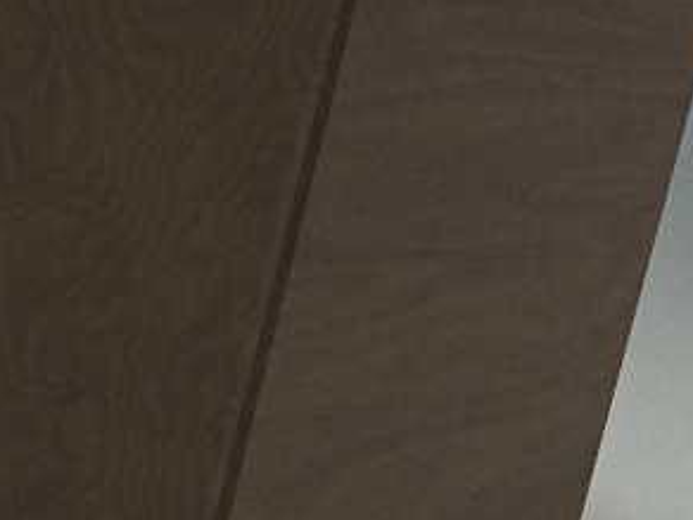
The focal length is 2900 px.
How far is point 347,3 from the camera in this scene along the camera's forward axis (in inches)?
27.04

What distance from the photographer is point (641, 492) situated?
1.268m

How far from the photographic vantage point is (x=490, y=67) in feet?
2.664

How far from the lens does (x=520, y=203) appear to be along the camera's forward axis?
0.887m
